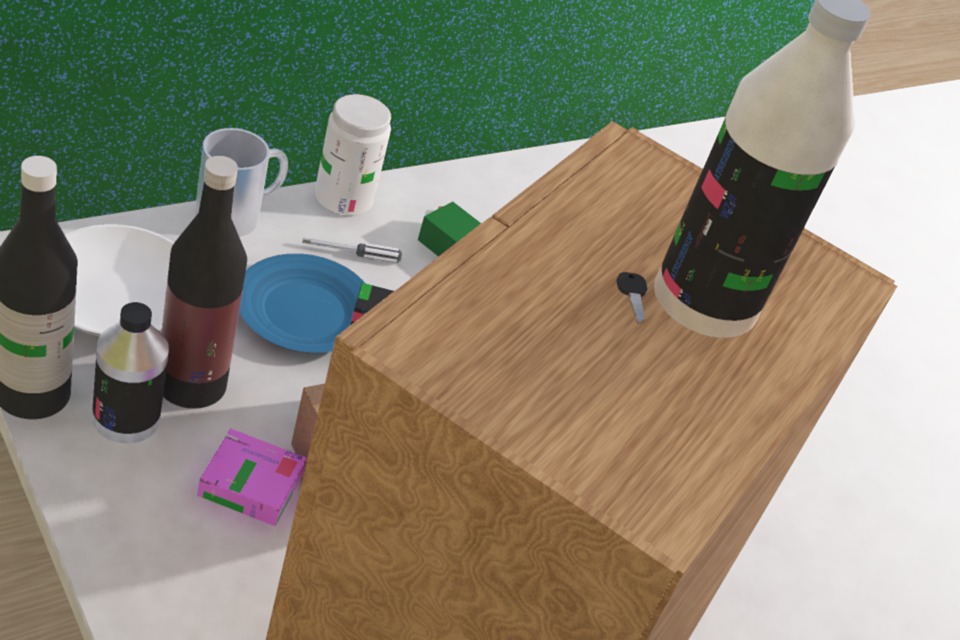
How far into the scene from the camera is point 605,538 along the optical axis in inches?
29.40

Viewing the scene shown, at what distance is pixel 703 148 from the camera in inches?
82.35

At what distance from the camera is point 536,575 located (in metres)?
0.794

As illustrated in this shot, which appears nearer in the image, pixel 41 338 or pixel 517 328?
pixel 517 328

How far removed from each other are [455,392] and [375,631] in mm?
211

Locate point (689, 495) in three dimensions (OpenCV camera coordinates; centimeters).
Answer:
(11.5, 9.6, 77.2)

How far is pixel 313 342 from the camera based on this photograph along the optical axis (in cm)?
159.8

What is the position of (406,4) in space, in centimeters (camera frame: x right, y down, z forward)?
(-11.3, -48.5, 216.1)

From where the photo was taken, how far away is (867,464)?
5.520 feet

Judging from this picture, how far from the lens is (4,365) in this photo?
54.87 inches

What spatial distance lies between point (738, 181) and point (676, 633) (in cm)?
36.7

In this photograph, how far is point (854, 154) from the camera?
2.179 m

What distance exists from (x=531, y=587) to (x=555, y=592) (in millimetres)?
16

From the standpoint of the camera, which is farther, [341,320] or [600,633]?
[341,320]

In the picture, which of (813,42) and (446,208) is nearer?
(813,42)

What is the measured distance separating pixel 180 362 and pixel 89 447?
125mm

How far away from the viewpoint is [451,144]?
7.994ft

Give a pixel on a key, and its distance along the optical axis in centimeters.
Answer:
[634,291], 88.3 centimeters

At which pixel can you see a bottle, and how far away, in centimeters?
[129,377], 137.8 centimeters
